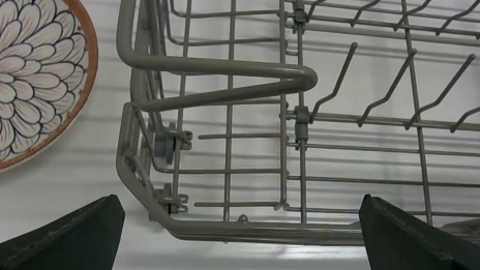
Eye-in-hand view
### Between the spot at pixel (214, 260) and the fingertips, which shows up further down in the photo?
the spot at pixel (214, 260)

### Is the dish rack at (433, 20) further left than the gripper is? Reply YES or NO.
NO

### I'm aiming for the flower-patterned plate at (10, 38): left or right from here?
left

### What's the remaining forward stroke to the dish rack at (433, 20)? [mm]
312

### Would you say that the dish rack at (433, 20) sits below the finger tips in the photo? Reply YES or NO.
NO

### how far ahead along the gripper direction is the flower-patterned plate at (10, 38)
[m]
0.245

